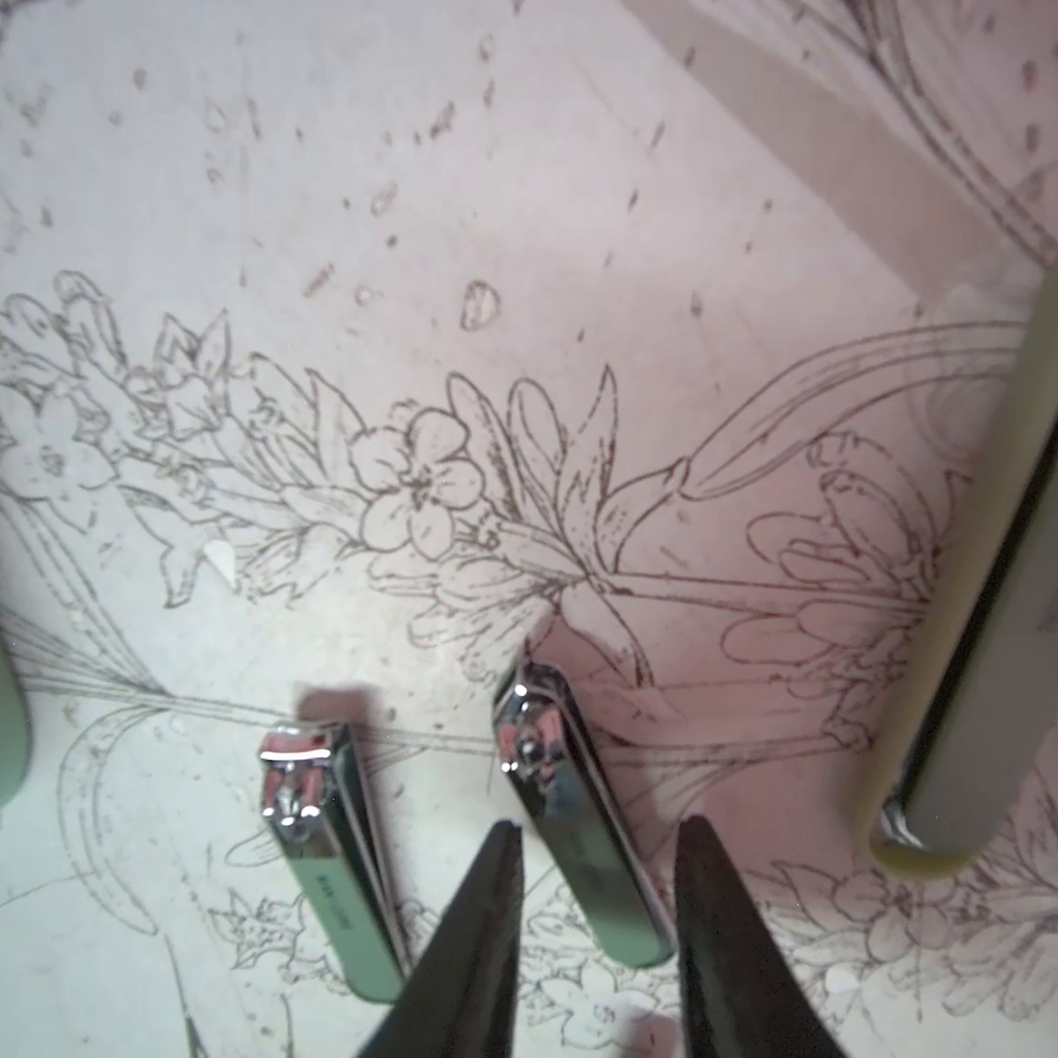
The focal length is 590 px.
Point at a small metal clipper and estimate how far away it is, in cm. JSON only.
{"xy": [563, 798], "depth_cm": 8.9}
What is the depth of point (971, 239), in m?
0.077
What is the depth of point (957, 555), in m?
0.080
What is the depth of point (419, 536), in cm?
9.4
